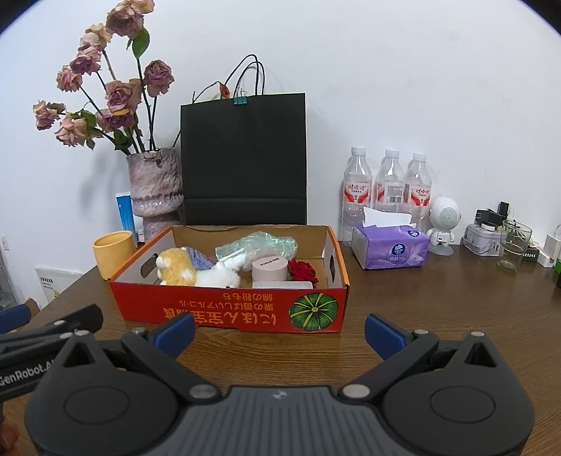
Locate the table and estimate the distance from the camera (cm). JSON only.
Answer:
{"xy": [438, 302], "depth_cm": 36.8}

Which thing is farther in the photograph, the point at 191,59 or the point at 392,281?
the point at 191,59

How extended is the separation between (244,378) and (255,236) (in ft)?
0.709

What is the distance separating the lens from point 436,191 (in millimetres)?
553

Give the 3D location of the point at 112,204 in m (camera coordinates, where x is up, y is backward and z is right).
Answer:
(0.149, -0.669, -0.513)

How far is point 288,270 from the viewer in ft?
1.330

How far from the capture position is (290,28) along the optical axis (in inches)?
17.19

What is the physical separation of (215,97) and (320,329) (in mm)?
546

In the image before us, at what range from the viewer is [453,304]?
1.176 ft

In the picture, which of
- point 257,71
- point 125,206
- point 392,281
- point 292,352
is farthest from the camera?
point 125,206

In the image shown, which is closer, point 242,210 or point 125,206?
point 242,210

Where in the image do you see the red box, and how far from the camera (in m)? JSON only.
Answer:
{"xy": [224, 310], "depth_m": 0.315}

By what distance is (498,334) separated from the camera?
0.275m

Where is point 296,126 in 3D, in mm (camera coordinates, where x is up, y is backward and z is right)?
(227, -429, 28)

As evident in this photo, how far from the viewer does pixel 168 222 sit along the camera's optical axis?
56.8 centimetres

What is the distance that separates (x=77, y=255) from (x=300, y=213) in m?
0.859

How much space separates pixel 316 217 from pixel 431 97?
0.423m

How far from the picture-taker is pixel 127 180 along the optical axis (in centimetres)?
63.3

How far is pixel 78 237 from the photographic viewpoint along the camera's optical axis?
73.7cm
